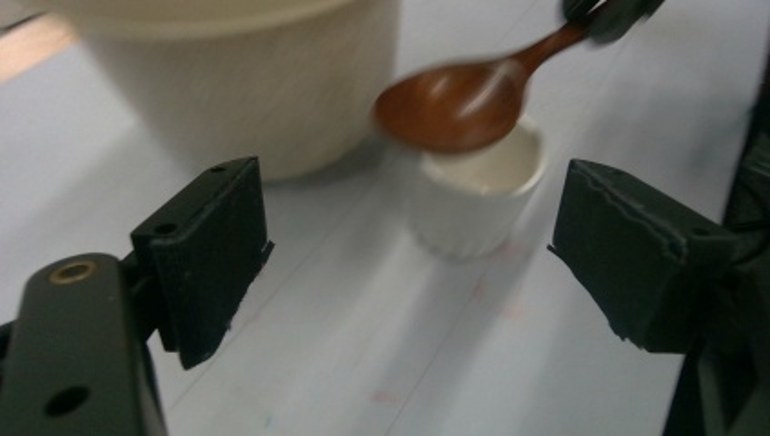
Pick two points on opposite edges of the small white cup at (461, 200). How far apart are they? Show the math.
Real span ≈ 7.8 cm
Edge pixels: (411, 220), (544, 170)
Apparent span = √((544 - 411)² + (220 - 170)²) = 142 px
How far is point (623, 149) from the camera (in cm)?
28.6
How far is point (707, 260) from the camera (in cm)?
6.8
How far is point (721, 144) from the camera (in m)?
0.292
